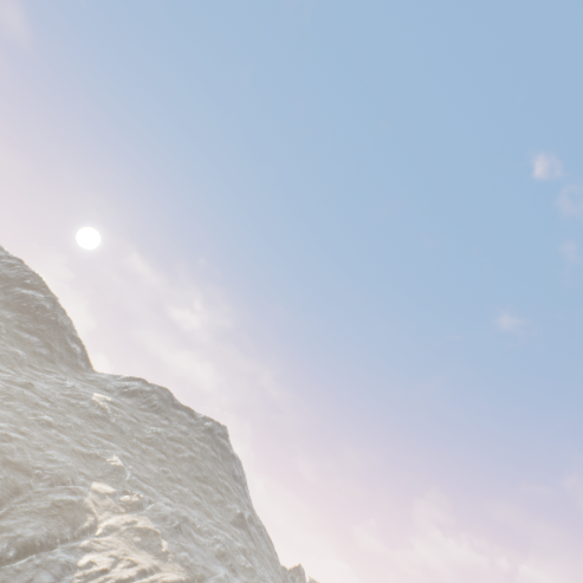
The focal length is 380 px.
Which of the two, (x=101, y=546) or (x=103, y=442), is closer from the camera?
(x=101, y=546)

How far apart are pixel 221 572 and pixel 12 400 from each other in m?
43.0

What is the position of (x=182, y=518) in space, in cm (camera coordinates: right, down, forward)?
(-1789, 3727, 5762)

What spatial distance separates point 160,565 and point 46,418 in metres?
33.5

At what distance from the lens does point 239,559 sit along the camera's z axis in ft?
205

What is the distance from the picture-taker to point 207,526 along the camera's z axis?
65.8m

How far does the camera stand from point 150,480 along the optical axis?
68305mm

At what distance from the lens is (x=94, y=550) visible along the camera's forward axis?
122 ft

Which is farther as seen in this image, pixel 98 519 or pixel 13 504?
pixel 98 519

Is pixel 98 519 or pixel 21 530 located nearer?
pixel 21 530

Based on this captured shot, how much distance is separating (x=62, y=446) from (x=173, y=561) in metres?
25.5

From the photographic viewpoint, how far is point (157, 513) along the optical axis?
2150 inches

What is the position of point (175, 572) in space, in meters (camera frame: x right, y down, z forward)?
(-14.34, 34.73, 42.74)

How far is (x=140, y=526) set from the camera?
47508 mm

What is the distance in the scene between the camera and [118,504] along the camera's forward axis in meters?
51.0

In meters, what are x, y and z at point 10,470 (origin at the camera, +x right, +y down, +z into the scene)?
(-32.32, 20.61, 40.16)

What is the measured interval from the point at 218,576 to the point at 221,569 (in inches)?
152

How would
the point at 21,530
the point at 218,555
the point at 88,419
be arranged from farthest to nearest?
the point at 88,419 → the point at 218,555 → the point at 21,530

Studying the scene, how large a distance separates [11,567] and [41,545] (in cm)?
534

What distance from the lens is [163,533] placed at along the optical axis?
165 ft

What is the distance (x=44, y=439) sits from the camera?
53668 millimetres

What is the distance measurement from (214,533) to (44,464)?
33742mm

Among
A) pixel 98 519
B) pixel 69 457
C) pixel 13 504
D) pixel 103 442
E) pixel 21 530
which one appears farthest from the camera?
pixel 103 442
